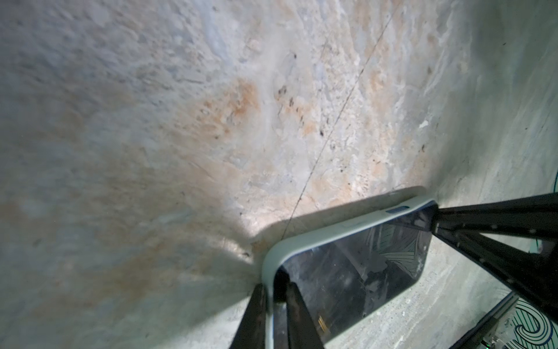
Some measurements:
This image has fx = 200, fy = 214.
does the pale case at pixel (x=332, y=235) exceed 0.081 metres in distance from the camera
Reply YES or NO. YES
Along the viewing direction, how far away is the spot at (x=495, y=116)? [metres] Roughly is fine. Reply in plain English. The range from the camera to the spot at (x=495, y=116) is 0.20 metres.
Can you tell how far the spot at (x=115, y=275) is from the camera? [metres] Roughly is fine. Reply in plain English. The distance between the lens and the spot at (x=115, y=275) is 0.07 metres.
